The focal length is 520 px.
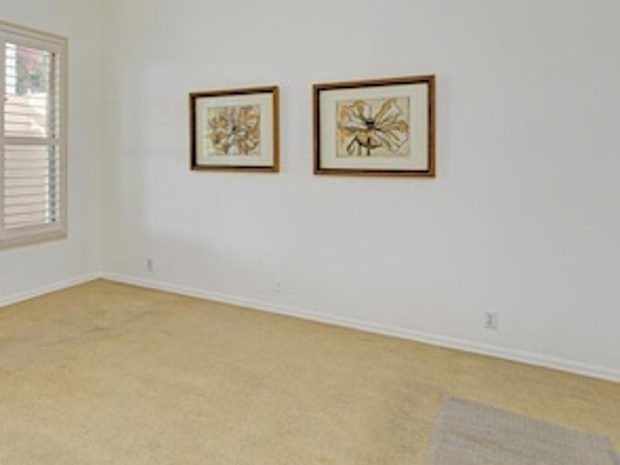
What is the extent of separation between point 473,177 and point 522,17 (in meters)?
1.06

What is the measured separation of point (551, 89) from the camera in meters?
3.53

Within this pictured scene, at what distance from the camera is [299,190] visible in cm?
431

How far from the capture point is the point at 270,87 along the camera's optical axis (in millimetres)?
4262

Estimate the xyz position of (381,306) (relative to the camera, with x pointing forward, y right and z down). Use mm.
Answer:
(4184, 456, 496)

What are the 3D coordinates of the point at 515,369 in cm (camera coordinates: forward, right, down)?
(372, 117, 77)

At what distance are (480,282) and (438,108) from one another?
119 centimetres

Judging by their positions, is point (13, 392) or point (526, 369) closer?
point (13, 392)

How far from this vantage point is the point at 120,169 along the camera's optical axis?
5.03m

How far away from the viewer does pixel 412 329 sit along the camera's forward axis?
4115 mm

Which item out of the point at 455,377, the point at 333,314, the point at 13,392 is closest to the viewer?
the point at 13,392

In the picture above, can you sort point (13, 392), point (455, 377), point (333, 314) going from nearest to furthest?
1. point (13, 392)
2. point (455, 377)
3. point (333, 314)

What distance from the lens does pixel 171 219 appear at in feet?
16.0

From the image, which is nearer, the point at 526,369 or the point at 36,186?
the point at 526,369

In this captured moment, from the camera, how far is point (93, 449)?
2.36 meters

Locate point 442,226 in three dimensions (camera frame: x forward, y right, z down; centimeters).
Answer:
(393, 85, -9)

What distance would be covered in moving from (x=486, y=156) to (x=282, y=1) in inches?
76.7

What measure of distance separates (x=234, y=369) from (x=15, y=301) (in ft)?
7.46

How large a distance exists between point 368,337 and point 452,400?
37.8 inches

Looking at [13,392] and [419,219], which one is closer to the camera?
[13,392]

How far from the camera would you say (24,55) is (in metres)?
4.11

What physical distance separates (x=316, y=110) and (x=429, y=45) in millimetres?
923

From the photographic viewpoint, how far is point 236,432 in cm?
264
